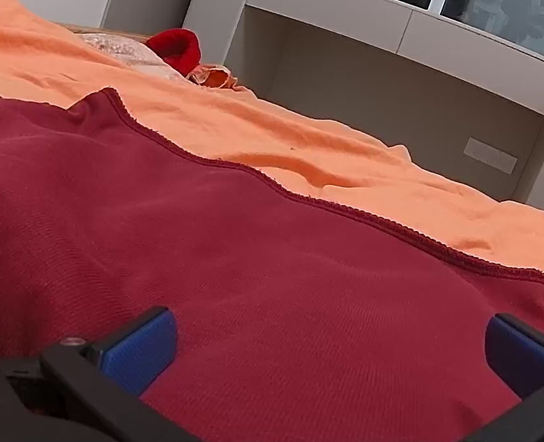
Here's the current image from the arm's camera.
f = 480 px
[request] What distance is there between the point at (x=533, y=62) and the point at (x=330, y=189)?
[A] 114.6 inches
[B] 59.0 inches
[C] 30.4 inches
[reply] [B]
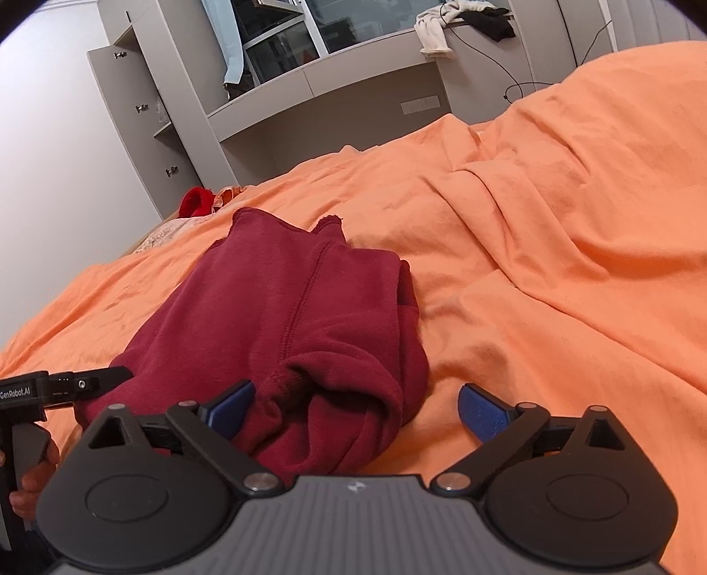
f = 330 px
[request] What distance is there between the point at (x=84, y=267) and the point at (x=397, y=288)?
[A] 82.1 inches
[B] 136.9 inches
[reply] [A]
